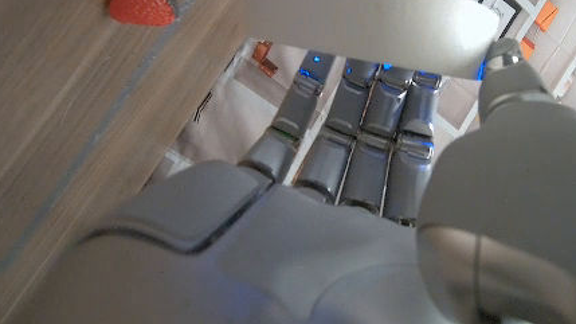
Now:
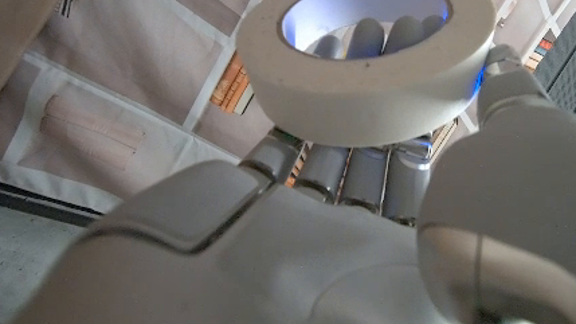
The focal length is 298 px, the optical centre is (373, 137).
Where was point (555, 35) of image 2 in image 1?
out of view
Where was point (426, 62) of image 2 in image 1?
hidden
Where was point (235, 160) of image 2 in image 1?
hidden
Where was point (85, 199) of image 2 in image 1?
hidden
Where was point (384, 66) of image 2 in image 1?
hidden
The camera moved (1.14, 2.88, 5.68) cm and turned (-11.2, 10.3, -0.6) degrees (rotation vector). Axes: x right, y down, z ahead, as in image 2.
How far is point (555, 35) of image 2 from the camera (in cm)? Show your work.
In image 1: out of view, so can't triangulate
Estimated depth ~ 81.3 cm
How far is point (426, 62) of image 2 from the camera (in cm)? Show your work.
In image 1: hidden, so can't triangulate
Estimated depth ~ 9.7 cm
